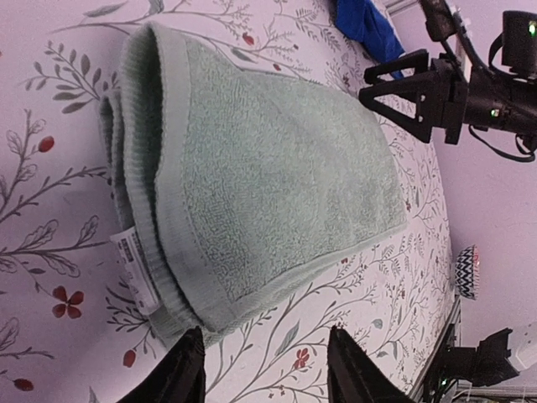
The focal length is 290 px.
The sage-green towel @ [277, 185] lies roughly 8.0 centimetres from the fingertips.
